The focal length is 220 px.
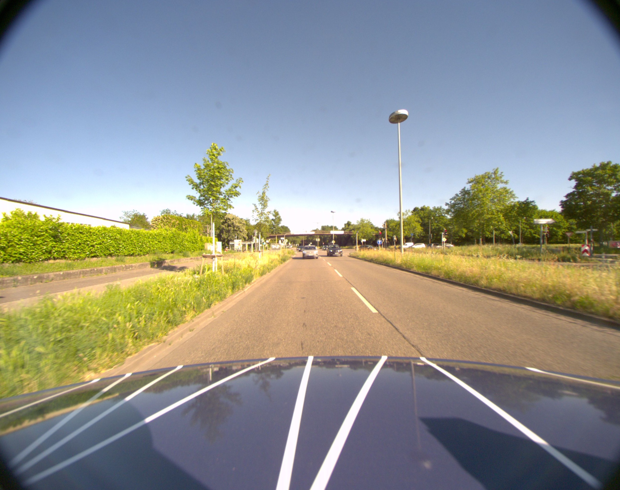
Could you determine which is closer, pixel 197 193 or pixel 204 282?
pixel 204 282

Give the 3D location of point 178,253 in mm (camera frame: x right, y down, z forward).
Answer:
(-10692, 535, 17572)

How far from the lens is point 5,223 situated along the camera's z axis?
8872 mm

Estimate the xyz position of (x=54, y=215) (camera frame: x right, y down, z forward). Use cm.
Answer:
(-1282, -160, 1086)

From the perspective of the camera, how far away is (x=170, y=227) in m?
21.1

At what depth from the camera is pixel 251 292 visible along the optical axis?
26.8ft

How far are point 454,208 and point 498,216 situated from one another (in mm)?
6911

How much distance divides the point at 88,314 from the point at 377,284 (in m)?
8.05

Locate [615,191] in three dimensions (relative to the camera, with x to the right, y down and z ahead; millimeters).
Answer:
(37537, -6956, 26868)

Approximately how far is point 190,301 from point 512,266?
37.8 feet

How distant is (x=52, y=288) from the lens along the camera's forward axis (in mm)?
7501

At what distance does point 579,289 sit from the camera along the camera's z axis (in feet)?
15.3

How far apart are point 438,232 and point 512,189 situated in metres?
45.6

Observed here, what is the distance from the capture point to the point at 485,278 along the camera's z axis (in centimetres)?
737

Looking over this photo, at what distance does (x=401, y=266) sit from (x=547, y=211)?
9490cm

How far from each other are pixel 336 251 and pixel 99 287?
25.4 metres

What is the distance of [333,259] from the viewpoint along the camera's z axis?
76.4 ft

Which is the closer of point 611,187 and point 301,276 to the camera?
point 301,276

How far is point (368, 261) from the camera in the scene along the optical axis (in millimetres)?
19194

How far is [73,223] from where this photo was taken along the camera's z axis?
11837 mm

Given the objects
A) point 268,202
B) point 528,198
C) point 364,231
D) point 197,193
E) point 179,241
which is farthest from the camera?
point 364,231

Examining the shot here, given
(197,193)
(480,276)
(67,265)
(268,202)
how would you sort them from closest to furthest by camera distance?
(480,276), (197,193), (67,265), (268,202)

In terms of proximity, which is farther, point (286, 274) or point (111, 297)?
point (286, 274)
